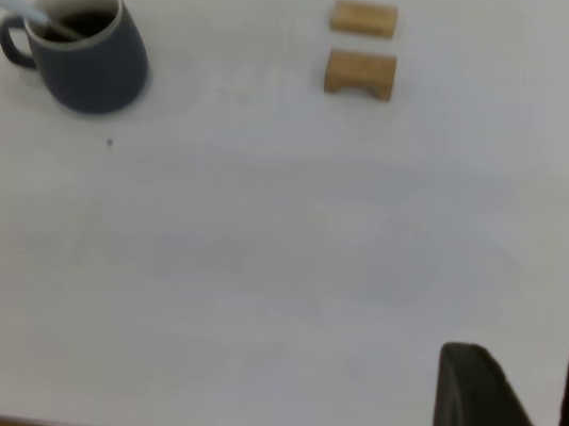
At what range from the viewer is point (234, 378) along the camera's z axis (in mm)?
460

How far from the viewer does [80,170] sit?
545 millimetres

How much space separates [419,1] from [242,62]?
0.187 m

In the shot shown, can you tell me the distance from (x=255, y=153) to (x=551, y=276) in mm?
253

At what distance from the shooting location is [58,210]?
0.527m

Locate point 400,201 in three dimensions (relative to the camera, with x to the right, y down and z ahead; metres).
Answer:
(0.094, -0.009, 0.532)

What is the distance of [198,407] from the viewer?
451mm

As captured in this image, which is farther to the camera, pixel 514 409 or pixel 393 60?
pixel 393 60

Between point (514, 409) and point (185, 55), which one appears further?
point (185, 55)

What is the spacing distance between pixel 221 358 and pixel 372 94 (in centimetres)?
27.3

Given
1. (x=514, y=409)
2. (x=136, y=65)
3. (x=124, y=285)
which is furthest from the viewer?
(x=136, y=65)

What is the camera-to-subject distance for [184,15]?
63.2cm

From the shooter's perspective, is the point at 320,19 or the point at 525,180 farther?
the point at 320,19

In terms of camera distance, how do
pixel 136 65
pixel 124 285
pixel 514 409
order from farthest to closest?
1. pixel 136 65
2. pixel 124 285
3. pixel 514 409

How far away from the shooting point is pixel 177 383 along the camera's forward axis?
45.8cm

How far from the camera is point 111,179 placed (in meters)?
0.541

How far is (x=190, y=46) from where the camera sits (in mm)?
613

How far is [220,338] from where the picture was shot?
475 millimetres

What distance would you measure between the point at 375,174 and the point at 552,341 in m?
0.184

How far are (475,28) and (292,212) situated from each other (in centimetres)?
26.6

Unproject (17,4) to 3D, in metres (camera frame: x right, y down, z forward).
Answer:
(-0.216, -0.169, 0.523)

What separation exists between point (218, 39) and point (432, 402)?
0.376 meters

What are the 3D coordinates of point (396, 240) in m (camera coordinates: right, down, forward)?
(0.089, 0.021, 0.514)
